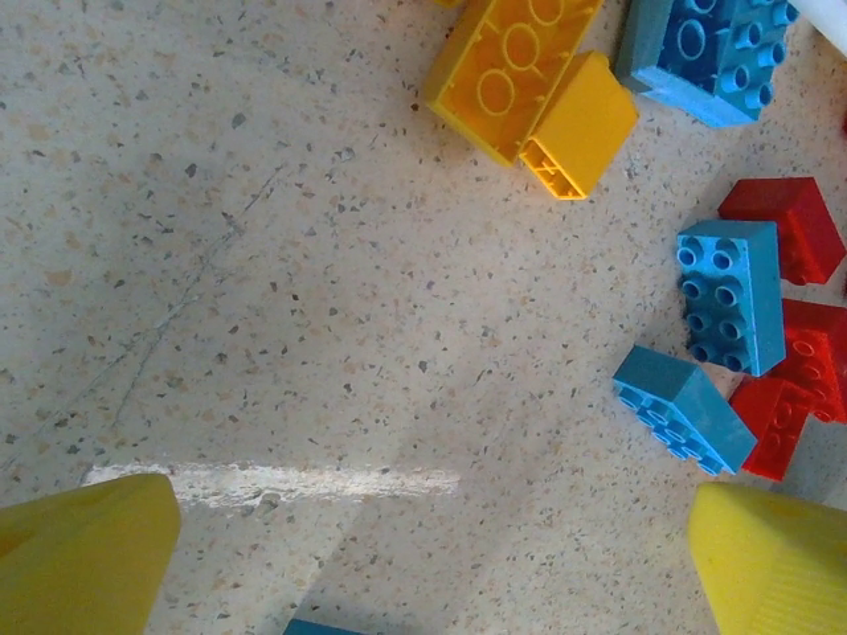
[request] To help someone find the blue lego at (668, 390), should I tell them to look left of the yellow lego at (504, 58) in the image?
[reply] No
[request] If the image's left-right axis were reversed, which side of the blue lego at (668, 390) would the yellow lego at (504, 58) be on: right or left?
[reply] Right
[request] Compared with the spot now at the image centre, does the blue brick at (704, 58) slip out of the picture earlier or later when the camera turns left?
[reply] Earlier
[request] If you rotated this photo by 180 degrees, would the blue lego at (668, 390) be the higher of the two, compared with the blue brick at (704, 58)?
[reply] Yes
